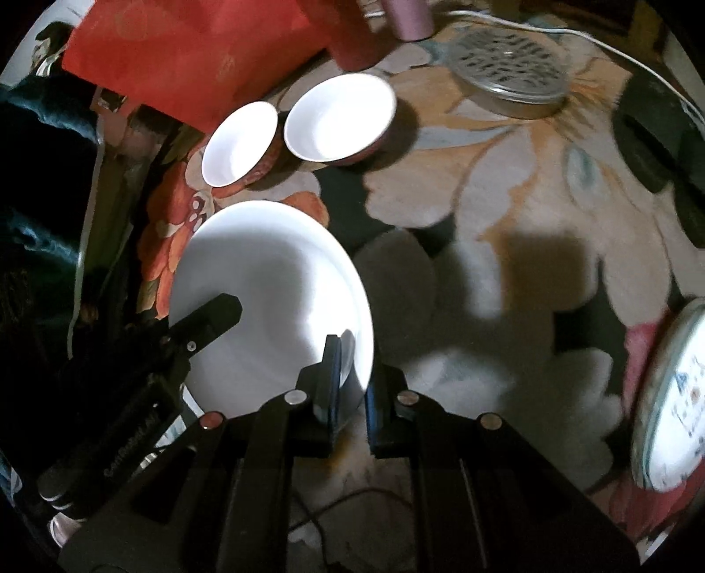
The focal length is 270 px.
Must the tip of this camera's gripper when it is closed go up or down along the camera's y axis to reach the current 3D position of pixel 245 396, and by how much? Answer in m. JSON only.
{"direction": "down", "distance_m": 0.025}

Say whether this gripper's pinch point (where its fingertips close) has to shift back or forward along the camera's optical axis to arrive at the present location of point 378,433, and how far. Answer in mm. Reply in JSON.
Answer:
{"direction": "back", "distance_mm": 61}

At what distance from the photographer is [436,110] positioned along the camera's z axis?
0.230 metres

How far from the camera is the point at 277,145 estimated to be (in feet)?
0.846

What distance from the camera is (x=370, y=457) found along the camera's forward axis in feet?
0.694

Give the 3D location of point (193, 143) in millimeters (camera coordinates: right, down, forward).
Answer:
(-278, -247, 381)

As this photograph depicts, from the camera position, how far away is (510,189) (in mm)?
197

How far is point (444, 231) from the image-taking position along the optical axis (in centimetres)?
21.6

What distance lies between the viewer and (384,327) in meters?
0.225

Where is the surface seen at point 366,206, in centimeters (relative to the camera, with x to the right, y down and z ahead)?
(1.7, -6.9, 24.5)

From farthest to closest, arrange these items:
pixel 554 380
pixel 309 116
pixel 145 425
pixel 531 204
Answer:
pixel 309 116, pixel 531 204, pixel 554 380, pixel 145 425

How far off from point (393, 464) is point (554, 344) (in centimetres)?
17.5

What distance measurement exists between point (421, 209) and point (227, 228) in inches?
6.56

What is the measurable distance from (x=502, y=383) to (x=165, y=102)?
1.635 feet

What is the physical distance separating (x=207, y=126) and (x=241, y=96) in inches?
2.86

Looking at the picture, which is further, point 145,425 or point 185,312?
point 185,312

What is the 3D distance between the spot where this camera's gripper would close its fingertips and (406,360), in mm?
102

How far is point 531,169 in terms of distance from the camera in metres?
0.190

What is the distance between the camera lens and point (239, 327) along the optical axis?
14.4 cm

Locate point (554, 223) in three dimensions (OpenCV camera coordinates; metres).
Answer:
(0.178, -0.050, 0.179)

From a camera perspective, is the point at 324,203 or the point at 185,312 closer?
the point at 185,312

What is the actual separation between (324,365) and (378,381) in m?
0.021

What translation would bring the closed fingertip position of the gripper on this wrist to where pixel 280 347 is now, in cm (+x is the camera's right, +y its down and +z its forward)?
(-3.8, 0.1, 1.4)

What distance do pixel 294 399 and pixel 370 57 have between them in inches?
14.41

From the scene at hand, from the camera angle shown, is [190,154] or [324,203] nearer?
[324,203]

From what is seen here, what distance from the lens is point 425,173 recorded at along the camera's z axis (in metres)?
0.227

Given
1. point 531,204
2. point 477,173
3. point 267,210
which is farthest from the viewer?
point 477,173
